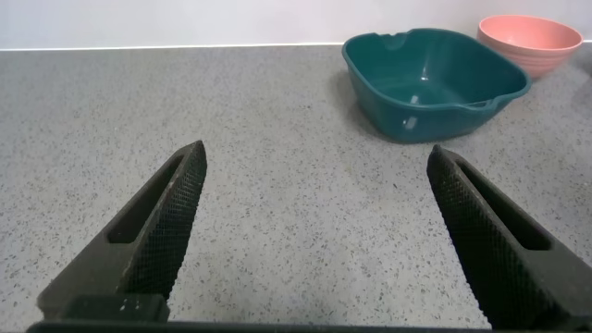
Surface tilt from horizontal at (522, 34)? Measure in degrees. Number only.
55
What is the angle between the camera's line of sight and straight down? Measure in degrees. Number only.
44
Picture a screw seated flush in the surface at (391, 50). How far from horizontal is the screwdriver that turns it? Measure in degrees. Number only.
17
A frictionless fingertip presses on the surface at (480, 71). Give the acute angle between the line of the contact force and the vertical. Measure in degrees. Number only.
75
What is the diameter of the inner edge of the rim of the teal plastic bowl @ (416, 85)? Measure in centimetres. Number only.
20.3
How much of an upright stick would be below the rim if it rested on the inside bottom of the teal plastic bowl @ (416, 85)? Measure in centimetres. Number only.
7.6
